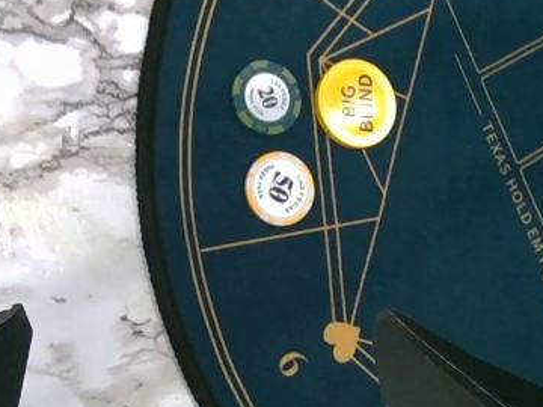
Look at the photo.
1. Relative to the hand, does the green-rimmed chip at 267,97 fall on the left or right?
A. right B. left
A
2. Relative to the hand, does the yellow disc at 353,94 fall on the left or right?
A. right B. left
A
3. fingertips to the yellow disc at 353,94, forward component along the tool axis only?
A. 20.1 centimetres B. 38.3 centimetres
A
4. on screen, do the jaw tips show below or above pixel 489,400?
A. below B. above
B
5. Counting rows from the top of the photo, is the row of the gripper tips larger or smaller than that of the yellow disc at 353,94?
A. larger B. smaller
A
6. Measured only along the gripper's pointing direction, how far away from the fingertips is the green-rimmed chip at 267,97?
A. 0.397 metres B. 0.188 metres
B
